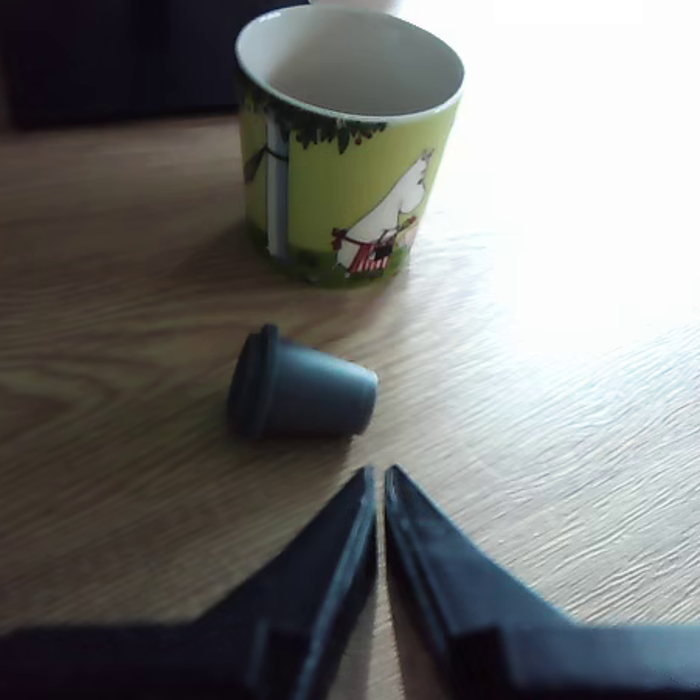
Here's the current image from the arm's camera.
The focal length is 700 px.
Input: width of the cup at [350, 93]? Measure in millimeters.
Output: ~72 millimeters.
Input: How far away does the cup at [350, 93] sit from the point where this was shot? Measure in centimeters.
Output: ~29.4 centimeters.
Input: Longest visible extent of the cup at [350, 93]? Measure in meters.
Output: ~0.107 meters.
